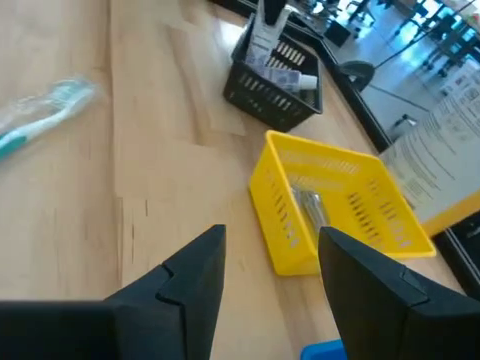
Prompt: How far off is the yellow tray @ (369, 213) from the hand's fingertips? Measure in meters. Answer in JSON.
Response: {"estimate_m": 0.255}

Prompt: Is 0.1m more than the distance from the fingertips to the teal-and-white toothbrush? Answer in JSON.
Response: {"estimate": false}

